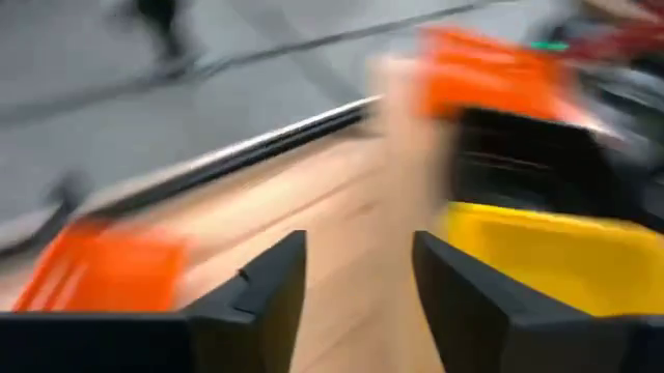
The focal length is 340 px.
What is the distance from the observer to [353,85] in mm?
2064

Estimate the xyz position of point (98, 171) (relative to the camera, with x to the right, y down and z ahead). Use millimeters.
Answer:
(-971, -73, 1368)

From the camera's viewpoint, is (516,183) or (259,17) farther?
(259,17)

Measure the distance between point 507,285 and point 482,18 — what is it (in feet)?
11.652

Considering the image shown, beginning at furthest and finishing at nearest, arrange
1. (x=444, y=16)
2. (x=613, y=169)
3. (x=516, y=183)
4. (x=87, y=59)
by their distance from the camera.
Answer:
(x=444, y=16) → (x=87, y=59) → (x=516, y=183) → (x=613, y=169)

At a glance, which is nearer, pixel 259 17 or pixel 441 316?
pixel 441 316

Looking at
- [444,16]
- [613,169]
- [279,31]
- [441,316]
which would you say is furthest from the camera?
[444,16]

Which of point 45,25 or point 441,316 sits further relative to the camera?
point 45,25

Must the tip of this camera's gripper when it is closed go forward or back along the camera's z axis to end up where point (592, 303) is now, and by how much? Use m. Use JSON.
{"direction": "forward", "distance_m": 0.125}

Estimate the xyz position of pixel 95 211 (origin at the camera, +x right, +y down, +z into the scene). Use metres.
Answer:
(-0.266, 0.025, 0.371)

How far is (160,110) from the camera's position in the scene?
5.334ft

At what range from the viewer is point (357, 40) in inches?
94.52

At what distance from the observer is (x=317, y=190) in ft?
1.555

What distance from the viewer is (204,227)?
403 mm

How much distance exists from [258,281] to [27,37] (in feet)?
8.108

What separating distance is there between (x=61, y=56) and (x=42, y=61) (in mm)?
89

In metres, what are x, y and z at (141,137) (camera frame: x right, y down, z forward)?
(-0.873, -0.236, 1.512)

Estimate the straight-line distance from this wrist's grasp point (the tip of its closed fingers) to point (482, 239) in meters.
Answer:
0.145

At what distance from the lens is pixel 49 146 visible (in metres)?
1.395

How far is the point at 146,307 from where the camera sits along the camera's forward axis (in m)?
0.332

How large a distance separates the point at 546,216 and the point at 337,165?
0.323 metres

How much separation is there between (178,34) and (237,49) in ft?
1.107

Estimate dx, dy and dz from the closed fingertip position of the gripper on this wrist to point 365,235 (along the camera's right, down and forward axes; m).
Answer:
(0.031, 0.042, 0.335)

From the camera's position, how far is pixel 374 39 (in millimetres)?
2458

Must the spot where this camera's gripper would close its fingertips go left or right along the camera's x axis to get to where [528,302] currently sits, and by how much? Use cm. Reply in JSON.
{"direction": "right", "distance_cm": 2.6}

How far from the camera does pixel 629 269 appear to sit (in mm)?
231

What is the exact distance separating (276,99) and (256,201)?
4.938 ft
